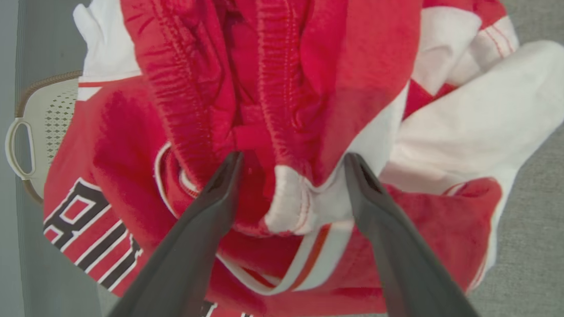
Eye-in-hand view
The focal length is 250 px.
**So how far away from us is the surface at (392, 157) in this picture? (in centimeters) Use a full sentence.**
The camera is separated from the surface at (392, 157) by 11.2 centimeters.

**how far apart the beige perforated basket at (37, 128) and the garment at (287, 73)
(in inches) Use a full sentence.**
In the real scene, the beige perforated basket at (37, 128) and the garment at (287, 73) are separated by 25.2 inches, point to point.

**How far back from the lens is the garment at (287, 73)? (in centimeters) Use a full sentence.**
In camera coordinates, the garment at (287, 73) has a depth of 9.8 centimeters.

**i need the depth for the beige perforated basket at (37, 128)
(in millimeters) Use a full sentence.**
The distance from the camera to the beige perforated basket at (37, 128) is 498 millimeters.

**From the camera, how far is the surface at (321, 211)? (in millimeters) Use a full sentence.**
From where the picture was taken, the surface at (321, 211) is about 98 millimeters away.

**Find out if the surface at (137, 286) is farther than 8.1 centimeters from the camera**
no

